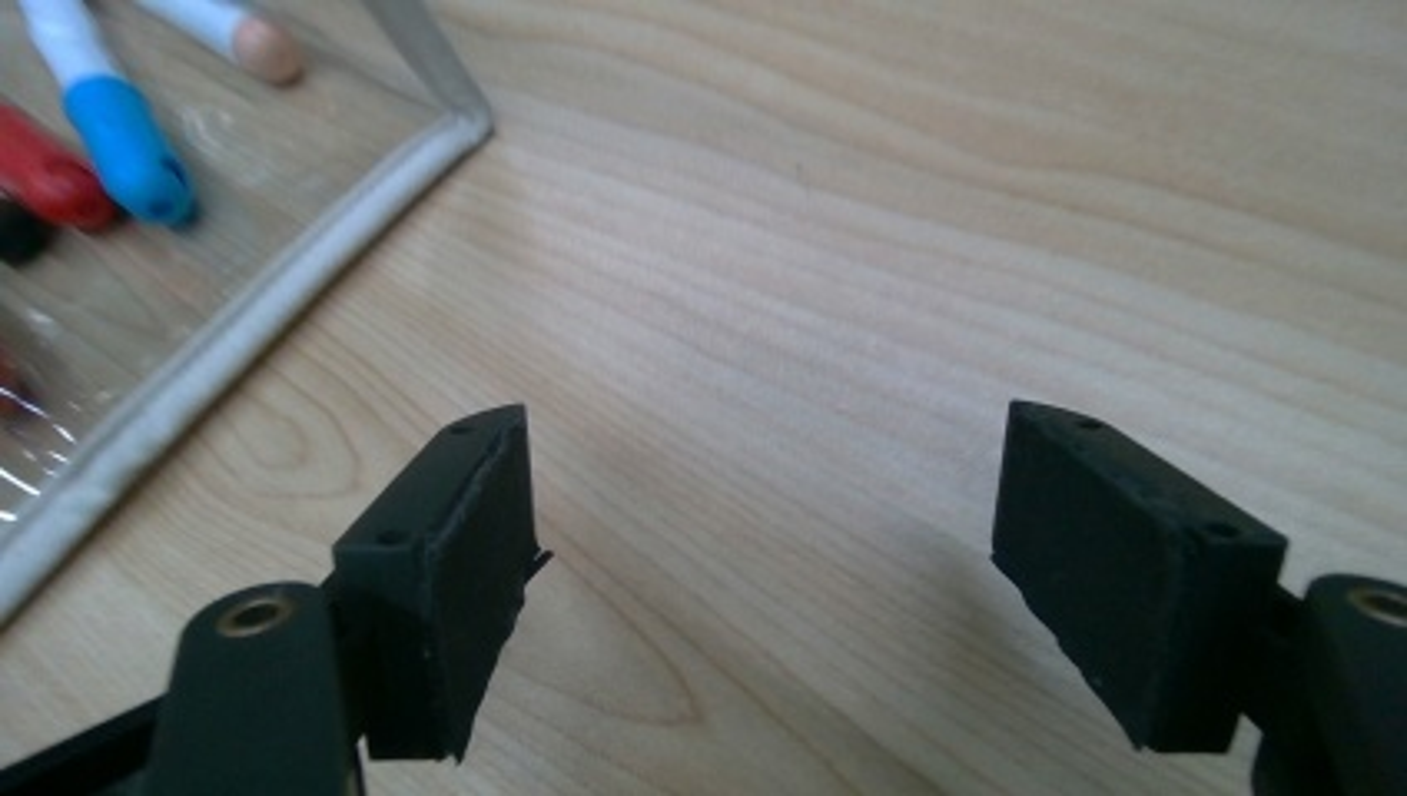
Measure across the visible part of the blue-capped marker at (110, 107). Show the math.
Real span ≈ 1.6 cm
Opposite edges: (74, 128), (137, 92)
Apparent span = √((137 − 74)² + (128 − 92)²) = 73 px
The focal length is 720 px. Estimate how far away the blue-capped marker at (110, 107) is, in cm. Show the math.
Distance = focal length × real span ÷ apparent span = 720 × 1.6 ÷ 73 = 15.8 cm
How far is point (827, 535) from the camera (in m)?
0.119
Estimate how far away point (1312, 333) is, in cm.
12.3
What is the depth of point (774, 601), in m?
0.116
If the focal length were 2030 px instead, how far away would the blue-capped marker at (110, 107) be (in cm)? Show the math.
Distance = focal length × real span ÷ apparent span = 2030 × 1.6 ÷ 73 = 44.5 cm
